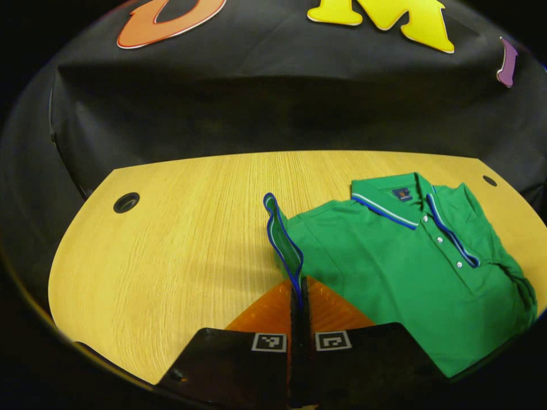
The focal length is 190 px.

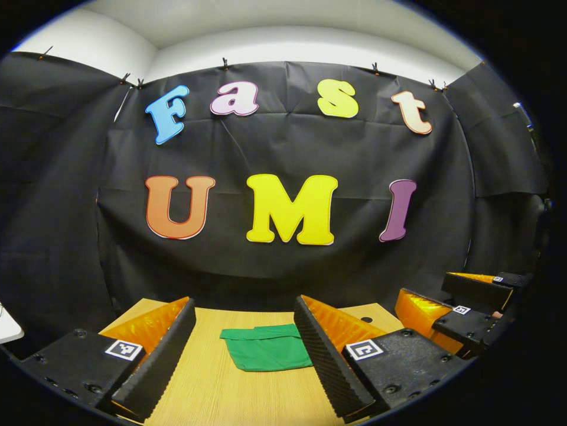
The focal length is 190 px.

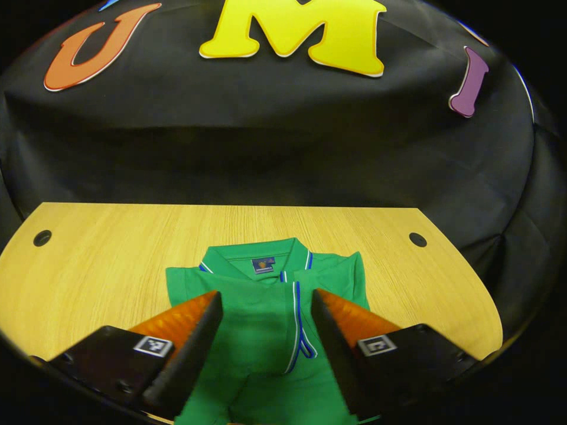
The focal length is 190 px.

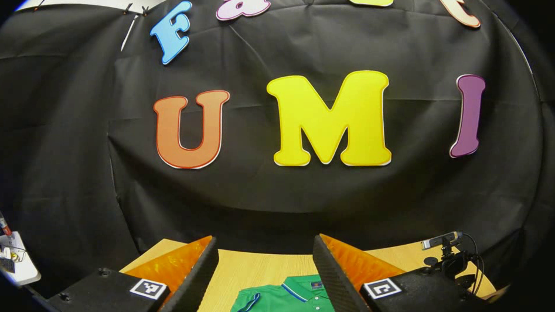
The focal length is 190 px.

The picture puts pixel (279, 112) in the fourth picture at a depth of 50.3 cm.
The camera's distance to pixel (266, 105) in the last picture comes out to 51.5 cm.
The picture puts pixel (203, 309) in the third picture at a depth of 10.4 cm.
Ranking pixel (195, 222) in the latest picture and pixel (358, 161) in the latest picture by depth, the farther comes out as pixel (195, 222) in the latest picture.
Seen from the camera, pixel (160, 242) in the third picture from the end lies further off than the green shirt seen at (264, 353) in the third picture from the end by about 22.5 cm.
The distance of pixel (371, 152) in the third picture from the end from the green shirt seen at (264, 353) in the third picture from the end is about 88.9 cm.
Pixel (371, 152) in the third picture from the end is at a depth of 69.0 cm.
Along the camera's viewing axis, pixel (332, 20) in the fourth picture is 40.1 cm out.
